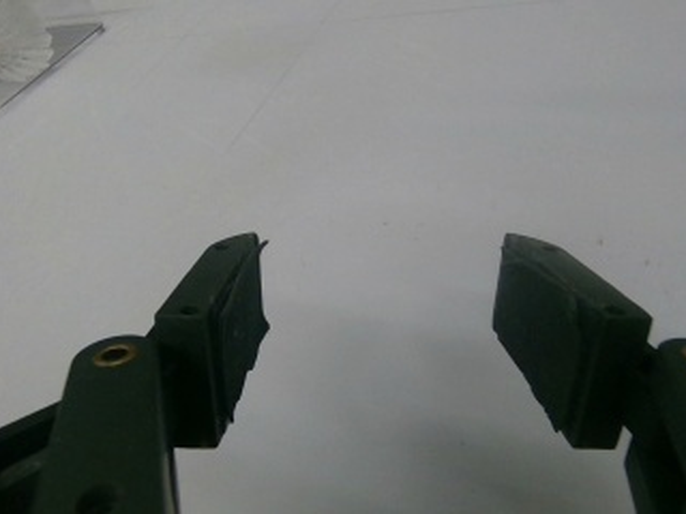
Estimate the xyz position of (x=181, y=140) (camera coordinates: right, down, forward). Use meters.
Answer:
(-0.090, -0.065, 0.259)

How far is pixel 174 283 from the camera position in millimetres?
188

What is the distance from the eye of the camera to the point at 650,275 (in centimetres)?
14.0

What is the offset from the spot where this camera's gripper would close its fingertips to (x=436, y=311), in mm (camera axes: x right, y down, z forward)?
(21, 11, 38)

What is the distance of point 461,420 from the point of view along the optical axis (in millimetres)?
126

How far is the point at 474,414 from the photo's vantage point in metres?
0.13

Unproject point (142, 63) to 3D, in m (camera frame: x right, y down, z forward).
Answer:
(-0.151, -0.146, 0.349)

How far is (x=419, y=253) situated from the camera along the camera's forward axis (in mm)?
167

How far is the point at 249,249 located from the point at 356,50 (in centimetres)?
21.9

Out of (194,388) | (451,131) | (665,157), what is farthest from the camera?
(451,131)

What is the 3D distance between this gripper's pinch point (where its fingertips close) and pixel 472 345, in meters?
0.04

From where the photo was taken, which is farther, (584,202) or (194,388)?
(584,202)

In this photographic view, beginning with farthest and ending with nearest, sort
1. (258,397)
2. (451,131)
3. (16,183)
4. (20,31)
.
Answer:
(20,31) > (16,183) > (451,131) > (258,397)

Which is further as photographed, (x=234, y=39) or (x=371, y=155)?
(x=234, y=39)

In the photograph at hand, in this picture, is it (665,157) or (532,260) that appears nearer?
(532,260)

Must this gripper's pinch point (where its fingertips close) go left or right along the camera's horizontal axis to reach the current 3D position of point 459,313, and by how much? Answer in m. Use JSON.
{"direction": "right", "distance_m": 0.028}

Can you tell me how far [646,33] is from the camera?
21.7 centimetres

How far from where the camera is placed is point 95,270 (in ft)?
0.68

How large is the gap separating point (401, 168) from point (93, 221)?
155 millimetres

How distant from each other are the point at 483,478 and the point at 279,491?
54 mm

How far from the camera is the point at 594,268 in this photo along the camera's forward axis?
5.73 inches

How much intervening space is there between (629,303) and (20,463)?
8.9 centimetres

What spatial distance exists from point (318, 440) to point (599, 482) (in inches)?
2.82

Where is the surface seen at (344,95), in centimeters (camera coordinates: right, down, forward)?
(0.1, -8.6, 24.7)

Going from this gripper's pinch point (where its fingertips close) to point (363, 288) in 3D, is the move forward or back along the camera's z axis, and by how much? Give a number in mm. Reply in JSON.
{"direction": "forward", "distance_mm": 51}

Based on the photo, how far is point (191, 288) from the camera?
0.260 ft

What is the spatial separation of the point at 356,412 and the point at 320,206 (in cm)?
9.0
